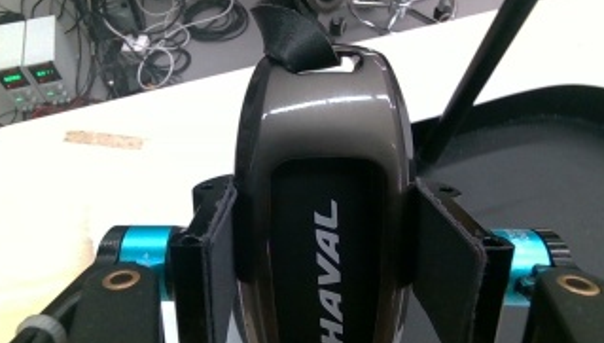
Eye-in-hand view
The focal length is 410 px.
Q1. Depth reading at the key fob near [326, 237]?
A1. 8.2 cm or so.

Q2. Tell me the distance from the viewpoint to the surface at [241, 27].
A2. Approximately 142.1 cm.

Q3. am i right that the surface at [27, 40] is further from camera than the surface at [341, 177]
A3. Yes.

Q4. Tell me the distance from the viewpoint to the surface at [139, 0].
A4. I'd say 140.8 cm.

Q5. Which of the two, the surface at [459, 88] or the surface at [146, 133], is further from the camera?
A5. My answer is the surface at [146, 133].

